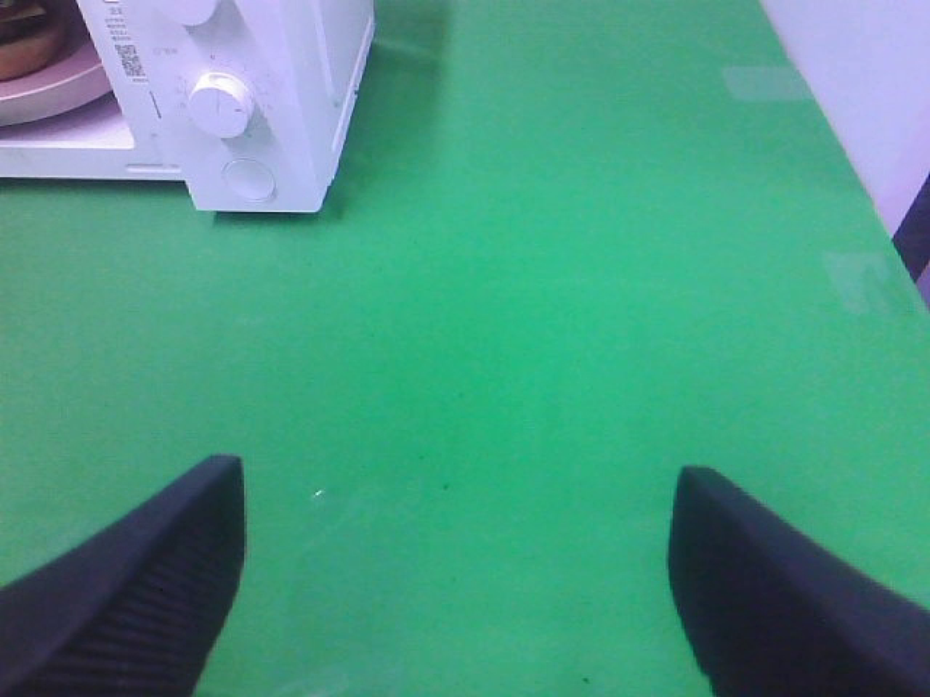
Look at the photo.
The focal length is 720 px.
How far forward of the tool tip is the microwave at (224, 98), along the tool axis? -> Close to 36 centimeters.
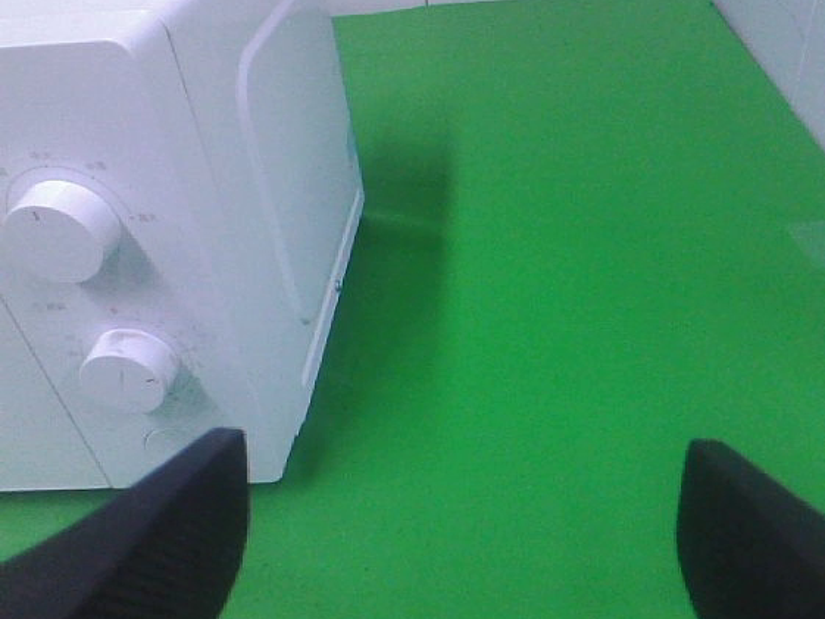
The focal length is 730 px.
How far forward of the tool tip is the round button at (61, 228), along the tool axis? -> Close to 16 centimeters.
